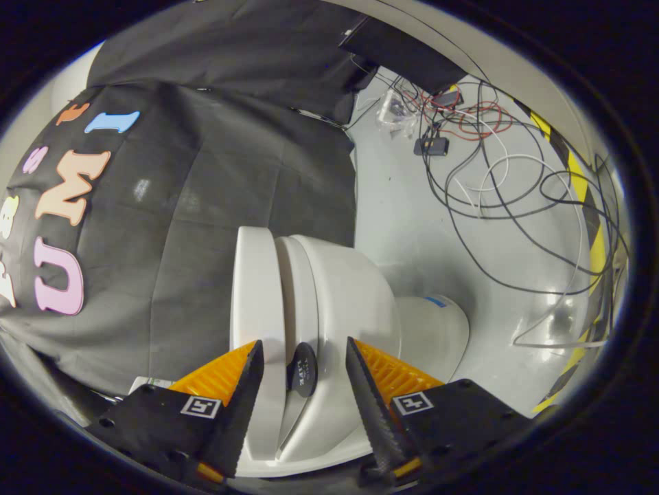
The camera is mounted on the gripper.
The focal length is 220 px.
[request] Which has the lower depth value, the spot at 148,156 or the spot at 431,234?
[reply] The spot at 431,234.
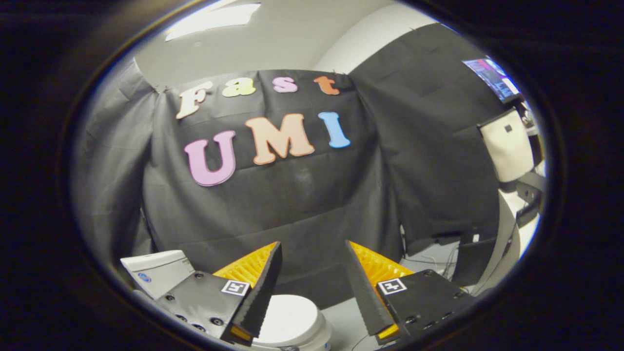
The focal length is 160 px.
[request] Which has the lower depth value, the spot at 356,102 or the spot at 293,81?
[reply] The spot at 293,81.
